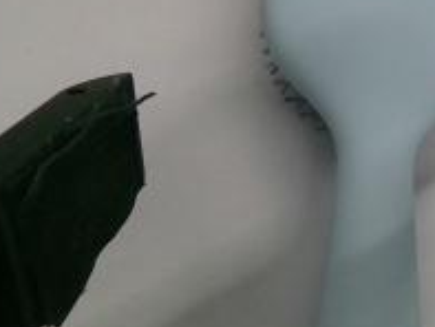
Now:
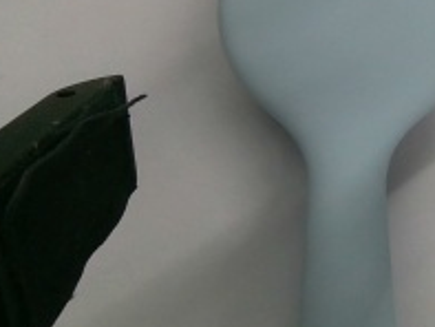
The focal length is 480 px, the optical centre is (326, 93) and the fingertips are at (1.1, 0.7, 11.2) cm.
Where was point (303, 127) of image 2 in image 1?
[338, 108]
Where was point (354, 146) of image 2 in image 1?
[388, 130]
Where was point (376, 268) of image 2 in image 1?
[405, 254]
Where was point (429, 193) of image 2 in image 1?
out of view
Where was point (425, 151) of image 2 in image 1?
out of view
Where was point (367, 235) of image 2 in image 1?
[399, 218]
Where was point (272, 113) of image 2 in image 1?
[306, 96]
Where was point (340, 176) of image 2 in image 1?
[371, 157]
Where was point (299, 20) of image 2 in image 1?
[339, 7]
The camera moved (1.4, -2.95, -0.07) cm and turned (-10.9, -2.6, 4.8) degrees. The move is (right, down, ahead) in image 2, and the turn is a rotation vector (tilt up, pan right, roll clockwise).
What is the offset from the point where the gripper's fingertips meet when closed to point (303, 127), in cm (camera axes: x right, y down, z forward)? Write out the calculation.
Match in image 1: (338, 108)
Lens distortion: small
With the camera's turn undone = (338, 108) rotated by (10.9, 2.6, -4.8) degrees = (358, 14)
Shift in y = 14 - 127 = -113 px
Pixels from centre = 14 - 93 = -79 px
Depth = (focal length * move down - pixels from centre * move ahead) / shift = (480 * (-2.95) - (-79) * (-0.07)) / (-113) = (-1416 - 5.53) / (-113) = -1421.53 / (-113) = 12.6 cm
Right of the camera = (x - centre x) * depth / focal length = (303 - 326) * 12.6 / 480 = -0.6 cm
Down from the camera = (y - centre y) * depth / focal length = (127 - 93) * 12.6 / 480 = 0.9 cm
From the fingertips = (right, down, depth) - fingertips = (-0.6, 0.9, 12.6) - (1.1, 0.7, 11.2) = (-1.7, 0.2, 1.4) cm
Would closing now pinch that exact spot? maybe
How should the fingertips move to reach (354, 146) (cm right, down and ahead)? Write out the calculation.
Match in image 1: (388, 130)
Lens distortion: small
With the camera's turn undone = (388, 130) rotated by (10.9, 2.6, -4.8) degrees = (410, 32)
Shift in y = 32 - 146 = -114 px
Pixels from centre = 32 - 93 = -61 px
Depth = (focal length * move down - pixels from centre * move ahead) / shift = (480 * (-2.95) - (-61) * (-0.07)) / (-114) = (-1416 - 4.27) / (-114) = -1420.27 / (-114) = 12.5 cm
Right of the camera = (x - centre x) * depth / focal length = (354 - 326) * 12.5 / 480 = 0.7 cm
Down from the camera = (y - centre y) * depth / focal length = (146 - 93) * 12.5 / 480 = 1.4 cm
From the fingertips = (right, down, depth) - fingertips = (0.7, 1.4, 12.5) - (1.1, 0.7, 11.2) = (-0.4, 0.7, 1.3) cm
Would closing now pinch that exact spot? maybe
